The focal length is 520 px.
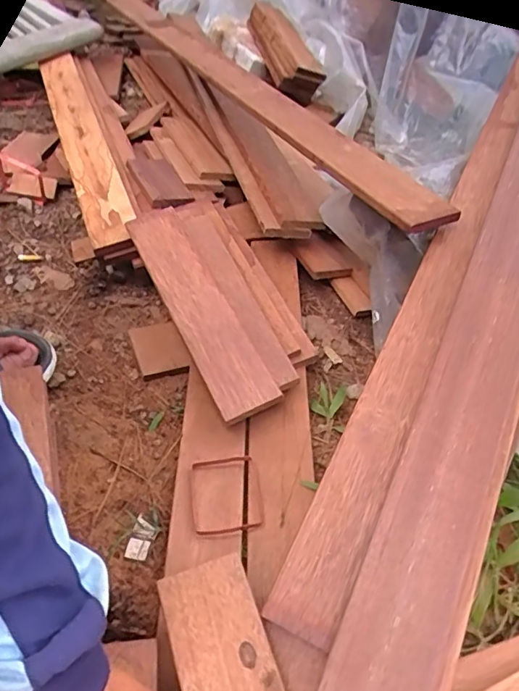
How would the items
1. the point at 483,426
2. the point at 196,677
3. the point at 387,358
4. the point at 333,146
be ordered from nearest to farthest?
the point at 196,677, the point at 483,426, the point at 387,358, the point at 333,146

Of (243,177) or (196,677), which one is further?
(243,177)

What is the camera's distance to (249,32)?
1.133 m

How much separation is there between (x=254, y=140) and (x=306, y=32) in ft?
1.405

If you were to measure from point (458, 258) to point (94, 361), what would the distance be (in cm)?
42.0

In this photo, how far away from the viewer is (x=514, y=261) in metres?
0.490

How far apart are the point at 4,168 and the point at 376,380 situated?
2.343 feet

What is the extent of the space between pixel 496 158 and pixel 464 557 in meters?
0.448

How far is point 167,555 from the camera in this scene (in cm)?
46.4

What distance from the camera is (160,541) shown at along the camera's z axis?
47.5 cm

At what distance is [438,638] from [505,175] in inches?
17.86

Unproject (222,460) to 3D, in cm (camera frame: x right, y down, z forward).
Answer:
(-3.7, 11.5, 51.6)

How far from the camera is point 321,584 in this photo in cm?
38.3

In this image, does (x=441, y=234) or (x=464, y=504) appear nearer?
(x=464, y=504)

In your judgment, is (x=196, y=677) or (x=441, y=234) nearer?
(x=196, y=677)

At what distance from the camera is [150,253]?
63.4 cm

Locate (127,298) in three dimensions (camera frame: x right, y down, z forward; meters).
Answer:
(-0.177, -0.064, 0.693)

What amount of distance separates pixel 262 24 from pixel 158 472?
3.279ft

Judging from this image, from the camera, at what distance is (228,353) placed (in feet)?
1.835

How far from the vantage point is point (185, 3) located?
132.3 centimetres

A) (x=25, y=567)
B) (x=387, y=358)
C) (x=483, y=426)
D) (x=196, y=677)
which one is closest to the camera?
(x=25, y=567)

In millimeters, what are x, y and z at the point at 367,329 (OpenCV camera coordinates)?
(145, -22, 697)

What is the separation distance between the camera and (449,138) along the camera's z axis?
957 millimetres
